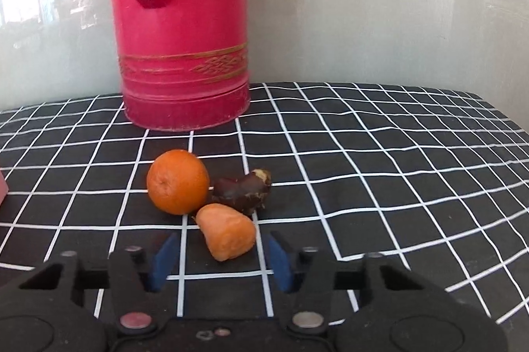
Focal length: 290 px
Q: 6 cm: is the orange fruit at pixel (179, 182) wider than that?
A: No.
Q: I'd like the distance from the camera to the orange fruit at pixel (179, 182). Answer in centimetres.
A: Estimated at 17.0 cm.
